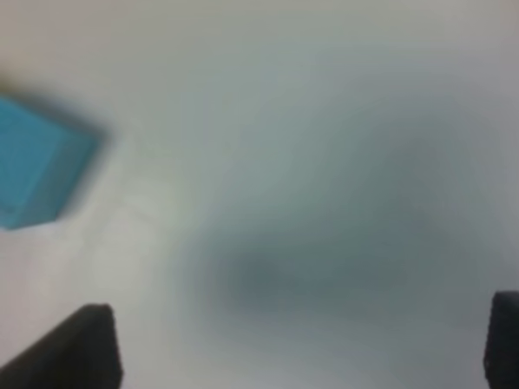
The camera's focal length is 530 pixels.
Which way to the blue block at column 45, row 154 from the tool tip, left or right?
Left, that's it.

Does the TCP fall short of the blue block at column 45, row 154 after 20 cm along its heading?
no

